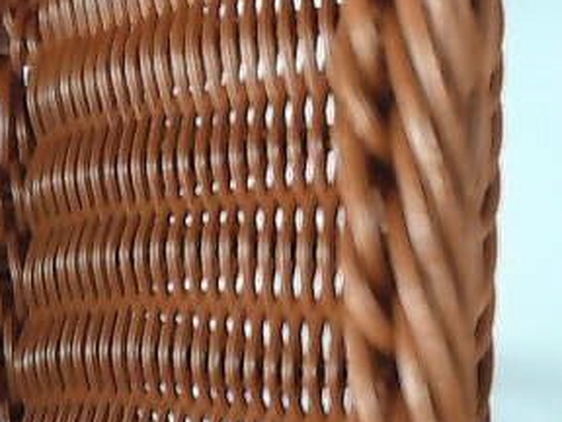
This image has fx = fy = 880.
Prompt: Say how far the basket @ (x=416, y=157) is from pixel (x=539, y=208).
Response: 8.6 inches

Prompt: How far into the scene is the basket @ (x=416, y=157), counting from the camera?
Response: 3.9 inches

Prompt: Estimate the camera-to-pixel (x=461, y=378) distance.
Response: 3.8 inches

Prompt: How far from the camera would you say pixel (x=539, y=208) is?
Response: 11.9 inches

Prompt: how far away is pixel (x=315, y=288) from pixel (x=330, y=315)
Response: 0.3 inches

